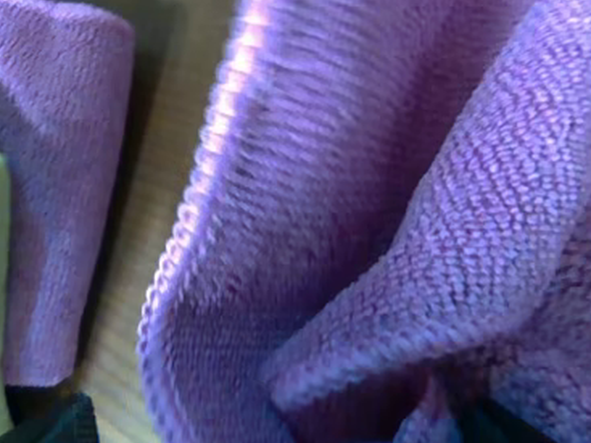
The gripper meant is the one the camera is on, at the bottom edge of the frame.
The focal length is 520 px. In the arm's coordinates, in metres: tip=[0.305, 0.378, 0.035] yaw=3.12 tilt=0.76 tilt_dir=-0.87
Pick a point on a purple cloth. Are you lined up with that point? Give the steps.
Purple cloth: pixel (45, 49)
Going straight down, the gripper lands at: (271, 434)
Gap right in the image ~ -0.085 m
Gap up in the image ~ 0.098 m
Image right, in the arm's axes = (cos(yaw), sin(yaw)) = (cos(3.12), sin(3.12)) = (-1.000, 0.022)
Image up, in the arm's axes = (-sin(yaw), cos(yaw)) = (-0.022, -1.000)
Move = gap right * image right + gap up * image up = -0.085 * (-1.000, 0.022) + 0.098 * (-0.022, -1.000) = (0.083, -0.100) m
Target = tip + move = (0.305, 0.378) + (0.083, -0.100) = (0.388, 0.278) m
Distance to move = sqrt(0.083**2 + (-0.100)**2) = 0.130 m
Lined up (within 0.02 m)? 0.130 >= 0.02, so no
